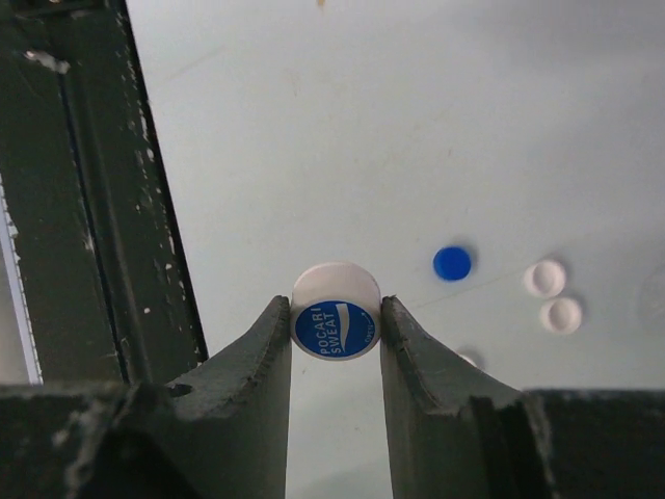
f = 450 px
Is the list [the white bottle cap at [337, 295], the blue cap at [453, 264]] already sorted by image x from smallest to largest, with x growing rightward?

yes

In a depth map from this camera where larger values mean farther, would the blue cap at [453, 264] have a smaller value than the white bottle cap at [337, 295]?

no

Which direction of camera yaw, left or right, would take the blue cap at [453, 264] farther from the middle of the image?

left

